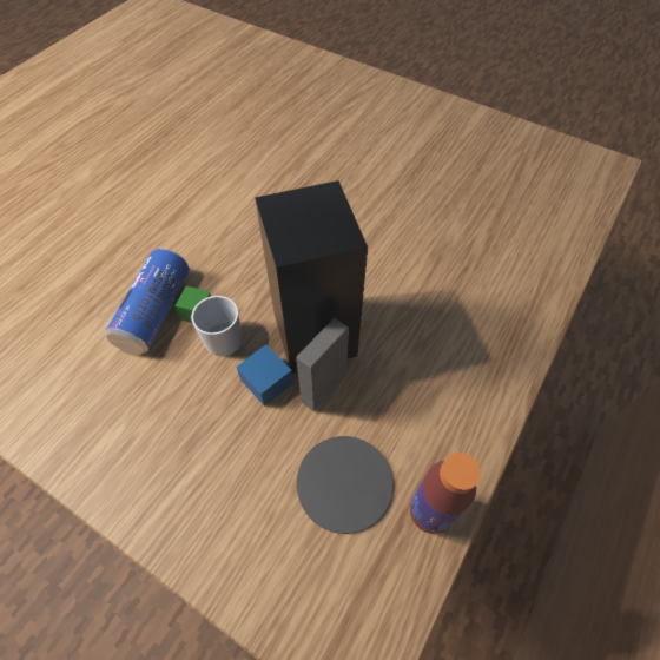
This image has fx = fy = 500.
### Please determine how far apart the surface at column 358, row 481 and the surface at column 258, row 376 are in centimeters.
16

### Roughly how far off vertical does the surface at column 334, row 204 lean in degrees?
90

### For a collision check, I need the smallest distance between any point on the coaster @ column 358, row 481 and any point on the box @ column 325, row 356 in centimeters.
4

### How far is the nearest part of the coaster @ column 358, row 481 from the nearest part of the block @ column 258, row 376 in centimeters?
8

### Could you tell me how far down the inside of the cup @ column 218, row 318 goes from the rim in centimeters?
5

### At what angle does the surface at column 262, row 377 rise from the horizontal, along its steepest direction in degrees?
0

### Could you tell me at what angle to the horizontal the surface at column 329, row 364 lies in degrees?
90

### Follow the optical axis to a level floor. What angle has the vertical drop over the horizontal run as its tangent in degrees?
58

